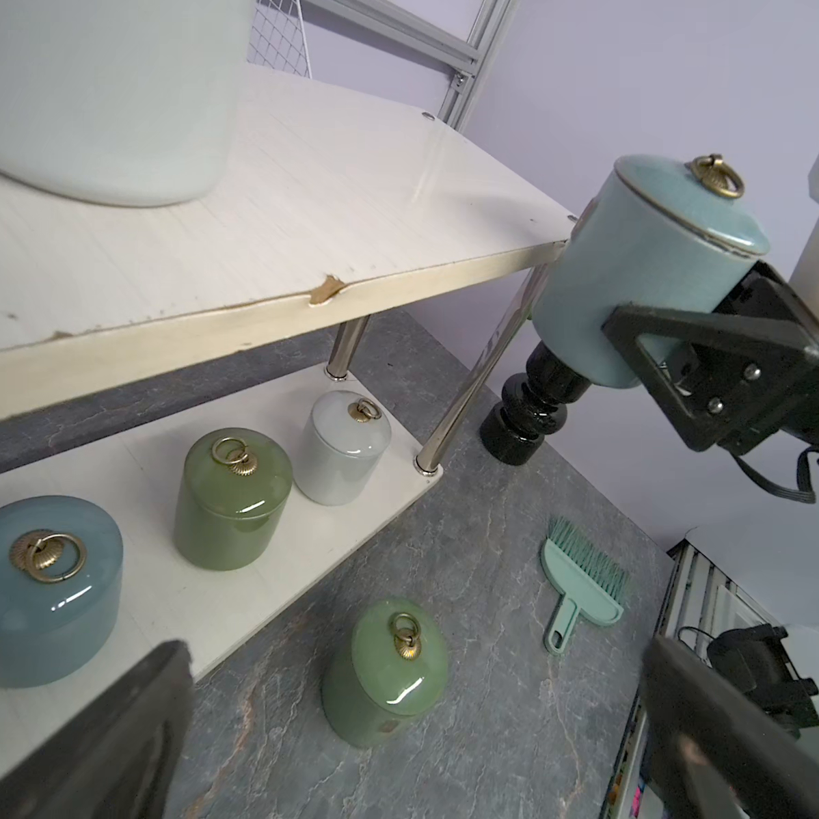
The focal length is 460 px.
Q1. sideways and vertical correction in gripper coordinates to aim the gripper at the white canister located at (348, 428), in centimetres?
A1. 4.9 left / 10.6 down

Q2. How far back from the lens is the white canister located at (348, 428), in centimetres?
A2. 39.2

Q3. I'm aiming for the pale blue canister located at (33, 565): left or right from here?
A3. left

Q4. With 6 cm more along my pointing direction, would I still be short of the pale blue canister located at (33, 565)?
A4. Yes

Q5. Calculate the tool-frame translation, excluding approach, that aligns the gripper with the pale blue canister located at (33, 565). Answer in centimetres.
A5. 18.6 left / 8.2 down

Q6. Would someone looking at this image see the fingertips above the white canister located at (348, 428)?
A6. No

